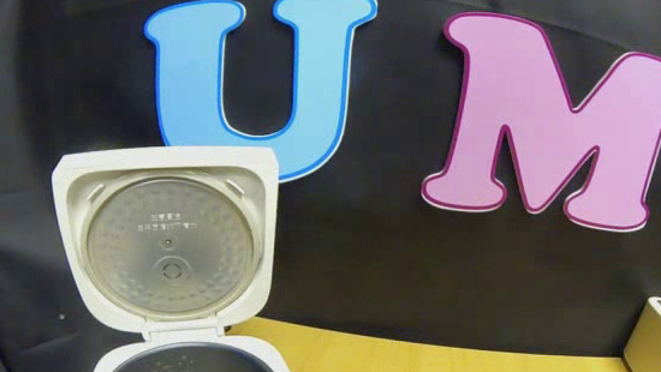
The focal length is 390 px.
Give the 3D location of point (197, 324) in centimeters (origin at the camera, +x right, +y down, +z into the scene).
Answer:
(-17.3, 18.9, 43.6)

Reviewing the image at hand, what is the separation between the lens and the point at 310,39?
1.529 feet

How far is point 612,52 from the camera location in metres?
0.373

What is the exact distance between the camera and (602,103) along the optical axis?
0.401m

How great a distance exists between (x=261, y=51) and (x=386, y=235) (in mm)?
347

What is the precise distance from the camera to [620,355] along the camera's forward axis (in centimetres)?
55.7

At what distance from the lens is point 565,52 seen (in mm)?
393

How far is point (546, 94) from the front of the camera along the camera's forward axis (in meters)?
0.417

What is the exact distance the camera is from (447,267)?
558mm

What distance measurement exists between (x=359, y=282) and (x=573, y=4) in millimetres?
572

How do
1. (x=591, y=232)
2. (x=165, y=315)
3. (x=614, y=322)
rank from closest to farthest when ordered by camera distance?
(x=165, y=315)
(x=591, y=232)
(x=614, y=322)

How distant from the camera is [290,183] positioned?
550mm

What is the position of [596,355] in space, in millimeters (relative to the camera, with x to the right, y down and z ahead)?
(541, 374, 572)

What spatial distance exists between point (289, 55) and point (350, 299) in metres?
0.448

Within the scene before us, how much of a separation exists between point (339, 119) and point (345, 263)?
0.256 metres

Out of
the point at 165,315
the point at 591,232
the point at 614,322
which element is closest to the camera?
the point at 165,315

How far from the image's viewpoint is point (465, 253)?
21.30 inches

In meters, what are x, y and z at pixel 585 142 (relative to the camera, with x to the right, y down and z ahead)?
(0.329, -0.081, 0.426)

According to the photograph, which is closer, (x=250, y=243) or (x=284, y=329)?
(x=250, y=243)

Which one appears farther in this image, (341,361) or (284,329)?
(284,329)

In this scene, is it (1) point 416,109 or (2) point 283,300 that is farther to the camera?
(2) point 283,300

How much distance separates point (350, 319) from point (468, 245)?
26.8 cm

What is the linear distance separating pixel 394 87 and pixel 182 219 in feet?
1.003
